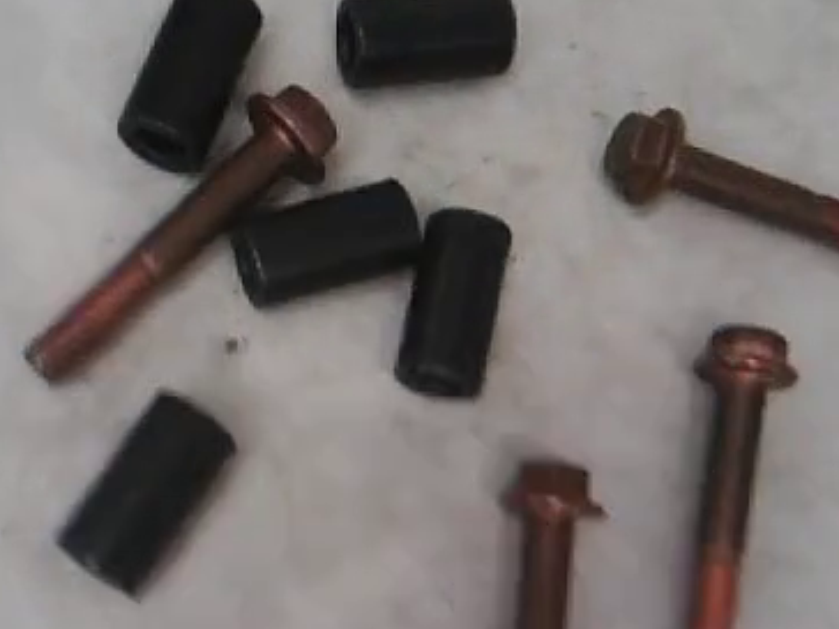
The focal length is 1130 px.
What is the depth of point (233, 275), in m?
0.22
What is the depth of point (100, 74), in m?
0.22
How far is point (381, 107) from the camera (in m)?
0.23
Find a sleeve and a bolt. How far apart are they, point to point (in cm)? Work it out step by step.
Sleeve: at (148, 491), depth: about 19.6 cm
Bolt: at (549, 572), depth: about 21.5 cm
Offset across the image: about 7.4 cm
Depth offset = 21.5 - 19.6 = 1.9 cm
Straight-line distance = sqrt(offset across the image^2 + depth offset^2) = sqrt(7.4^2 + 1.9^2) = 7.6 cm
